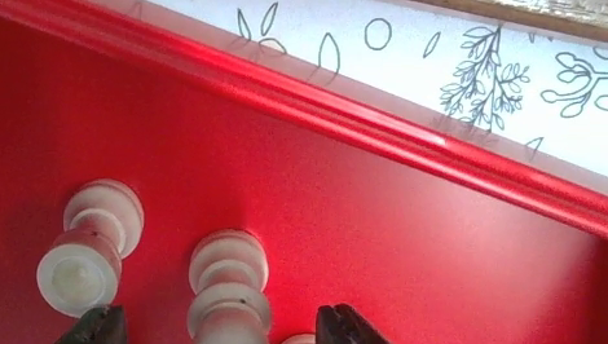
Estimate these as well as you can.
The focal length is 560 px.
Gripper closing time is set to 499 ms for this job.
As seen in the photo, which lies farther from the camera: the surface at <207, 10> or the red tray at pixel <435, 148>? the surface at <207, 10>
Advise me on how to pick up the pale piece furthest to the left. Grip it gently around its narrow neck.
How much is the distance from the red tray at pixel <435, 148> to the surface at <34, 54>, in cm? approximately 8.1 cm
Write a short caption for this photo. Pale turned pieces rest in a red tray beside a cloth printed with leafy sprigs.
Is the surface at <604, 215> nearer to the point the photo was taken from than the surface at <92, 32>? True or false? false
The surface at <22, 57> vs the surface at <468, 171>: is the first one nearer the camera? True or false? false
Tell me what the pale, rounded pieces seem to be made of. They look like they are made of light, unpainted wood.
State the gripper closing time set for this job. 499 ms
